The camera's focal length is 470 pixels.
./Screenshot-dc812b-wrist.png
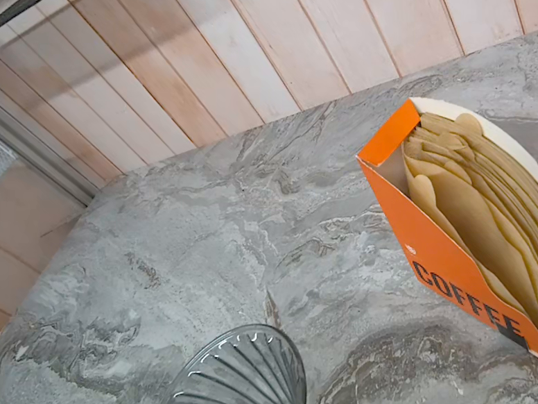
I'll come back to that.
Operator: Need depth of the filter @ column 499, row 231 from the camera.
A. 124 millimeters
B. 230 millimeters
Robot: B
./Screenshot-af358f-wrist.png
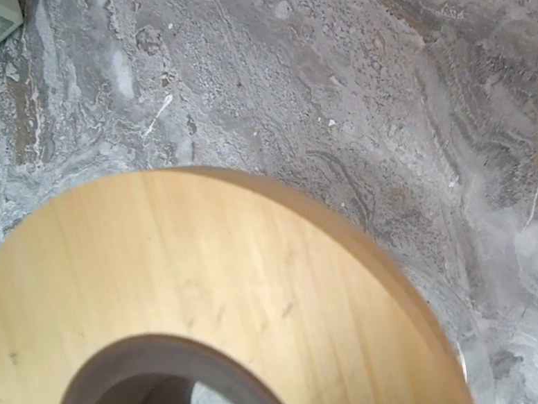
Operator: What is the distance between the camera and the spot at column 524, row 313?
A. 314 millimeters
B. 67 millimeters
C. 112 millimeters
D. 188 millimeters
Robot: D
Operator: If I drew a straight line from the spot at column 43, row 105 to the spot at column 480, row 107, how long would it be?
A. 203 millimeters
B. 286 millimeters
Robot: B
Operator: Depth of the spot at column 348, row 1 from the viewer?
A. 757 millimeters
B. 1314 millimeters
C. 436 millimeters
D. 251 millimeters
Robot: D
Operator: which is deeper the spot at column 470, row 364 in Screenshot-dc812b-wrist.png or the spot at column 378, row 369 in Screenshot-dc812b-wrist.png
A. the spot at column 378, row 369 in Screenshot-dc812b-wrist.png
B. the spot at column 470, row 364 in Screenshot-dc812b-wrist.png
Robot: A
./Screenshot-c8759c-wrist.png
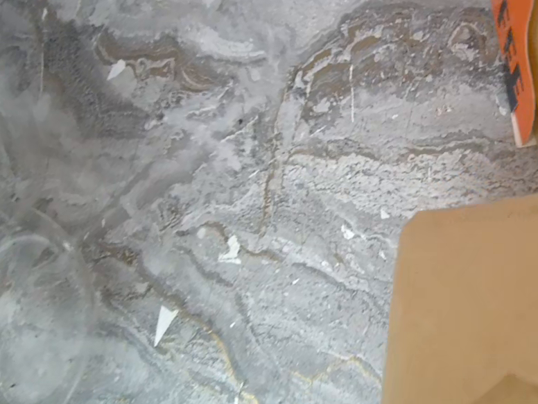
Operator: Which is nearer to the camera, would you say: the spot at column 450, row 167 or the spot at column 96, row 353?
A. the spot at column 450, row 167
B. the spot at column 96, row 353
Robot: A
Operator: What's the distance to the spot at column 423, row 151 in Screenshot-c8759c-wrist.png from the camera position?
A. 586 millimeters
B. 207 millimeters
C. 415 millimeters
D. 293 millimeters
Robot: B
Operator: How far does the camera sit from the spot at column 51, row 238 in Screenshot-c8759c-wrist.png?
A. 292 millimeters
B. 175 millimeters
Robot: A
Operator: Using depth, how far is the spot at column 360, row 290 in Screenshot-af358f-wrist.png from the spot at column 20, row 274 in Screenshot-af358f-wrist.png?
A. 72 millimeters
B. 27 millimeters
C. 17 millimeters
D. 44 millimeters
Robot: A
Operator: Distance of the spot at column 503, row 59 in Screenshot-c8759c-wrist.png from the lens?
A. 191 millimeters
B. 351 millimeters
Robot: A
